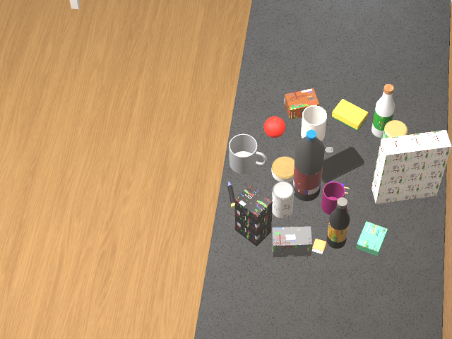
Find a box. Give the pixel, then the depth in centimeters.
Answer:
(253, 215), 290.0 centimeters

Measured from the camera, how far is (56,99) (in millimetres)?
4408

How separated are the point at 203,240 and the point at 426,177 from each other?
4.064ft

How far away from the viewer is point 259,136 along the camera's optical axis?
326.5 cm

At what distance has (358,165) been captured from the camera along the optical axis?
10.452ft

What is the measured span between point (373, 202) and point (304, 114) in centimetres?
36.4

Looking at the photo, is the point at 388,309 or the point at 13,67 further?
the point at 13,67

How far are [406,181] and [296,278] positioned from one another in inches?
17.78

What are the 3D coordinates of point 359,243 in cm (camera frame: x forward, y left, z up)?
(300.7, -40.9, -22.6)

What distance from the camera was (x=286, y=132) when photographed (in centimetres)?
327.2

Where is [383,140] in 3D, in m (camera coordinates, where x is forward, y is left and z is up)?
(2.908, -0.467, 0.087)

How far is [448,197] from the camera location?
3836mm

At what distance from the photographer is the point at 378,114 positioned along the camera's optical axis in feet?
10.36

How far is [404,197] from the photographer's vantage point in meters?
3.10

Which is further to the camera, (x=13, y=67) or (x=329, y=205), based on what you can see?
(x=13, y=67)

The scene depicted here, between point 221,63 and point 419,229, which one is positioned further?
point 221,63

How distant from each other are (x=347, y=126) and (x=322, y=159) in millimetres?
356

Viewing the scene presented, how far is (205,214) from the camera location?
4.07m
